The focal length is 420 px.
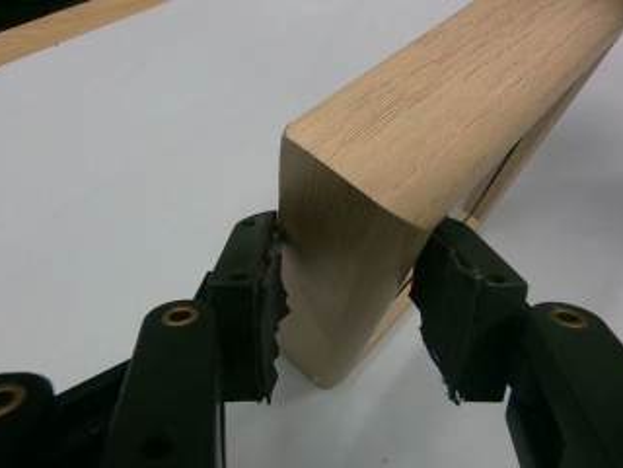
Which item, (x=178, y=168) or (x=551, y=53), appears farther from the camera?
(x=178, y=168)

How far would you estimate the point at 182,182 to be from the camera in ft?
0.755

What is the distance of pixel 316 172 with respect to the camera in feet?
0.254

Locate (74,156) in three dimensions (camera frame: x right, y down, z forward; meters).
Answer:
(-0.137, -0.045, 0.242)

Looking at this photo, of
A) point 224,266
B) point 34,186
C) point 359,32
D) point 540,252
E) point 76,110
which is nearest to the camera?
point 224,266

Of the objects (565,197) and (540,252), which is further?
(565,197)

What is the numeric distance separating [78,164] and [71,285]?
82 millimetres

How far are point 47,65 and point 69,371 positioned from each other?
238 millimetres

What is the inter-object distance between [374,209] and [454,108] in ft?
0.095

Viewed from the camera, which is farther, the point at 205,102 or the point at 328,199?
the point at 205,102

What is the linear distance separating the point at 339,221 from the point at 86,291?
0.510 feet

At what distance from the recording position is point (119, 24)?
33.5 cm

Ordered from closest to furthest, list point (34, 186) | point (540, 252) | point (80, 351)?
point (80, 351), point (540, 252), point (34, 186)

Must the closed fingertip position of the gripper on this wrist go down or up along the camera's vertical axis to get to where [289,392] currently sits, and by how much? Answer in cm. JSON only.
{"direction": "down", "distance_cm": 5.5}

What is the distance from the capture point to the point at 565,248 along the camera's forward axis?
0.209 meters

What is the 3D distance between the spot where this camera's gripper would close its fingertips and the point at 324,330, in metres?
0.021

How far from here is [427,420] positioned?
0.158m

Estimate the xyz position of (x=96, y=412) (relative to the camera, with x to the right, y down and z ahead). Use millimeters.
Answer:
(-34, 28, 65)

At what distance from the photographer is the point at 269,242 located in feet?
0.293

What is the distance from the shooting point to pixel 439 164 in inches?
2.99

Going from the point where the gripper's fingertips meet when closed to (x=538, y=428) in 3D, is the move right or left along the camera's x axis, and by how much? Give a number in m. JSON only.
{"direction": "right", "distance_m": 0.026}

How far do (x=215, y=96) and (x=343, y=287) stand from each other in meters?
0.222

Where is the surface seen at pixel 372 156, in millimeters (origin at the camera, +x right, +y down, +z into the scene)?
(11, -14, 76)

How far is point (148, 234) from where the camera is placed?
8.21 inches

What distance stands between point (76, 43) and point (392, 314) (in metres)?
0.309

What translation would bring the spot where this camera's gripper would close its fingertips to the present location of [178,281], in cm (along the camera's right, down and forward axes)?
(-7.1, 1.5, 8.0)

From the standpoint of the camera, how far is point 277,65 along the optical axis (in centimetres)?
29.8
